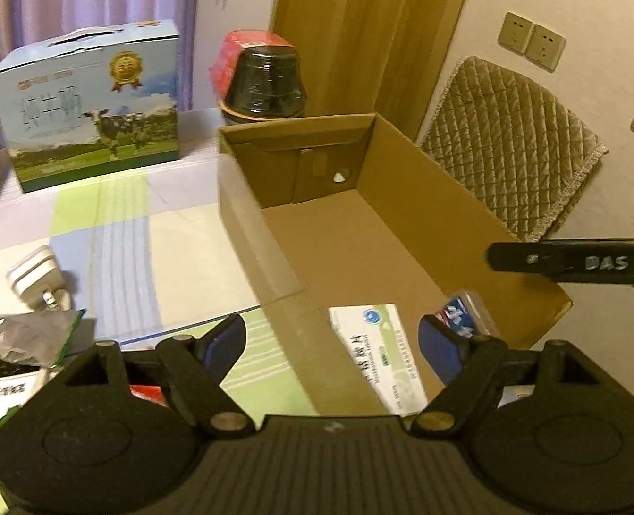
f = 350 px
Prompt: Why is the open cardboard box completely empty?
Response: It isn't empty; there are a few small items inside, including a white and green packet.

Prompt: Which is closer to the camera if you compare the open cardboard box seen at [246, 199] and the milk carton seen at [90, 105]?
Response: open cardboard box

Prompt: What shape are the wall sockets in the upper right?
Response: They are square.

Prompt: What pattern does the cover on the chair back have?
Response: A quilted diamond pattern

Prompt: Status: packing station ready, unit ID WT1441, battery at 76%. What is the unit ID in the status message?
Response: The unit ID is WT1441.

Prompt: Which is more close to camera, the point at [388, 268] or the white charger plug seen at [38, 284]?
Response: white charger plug seen at [38, 284]

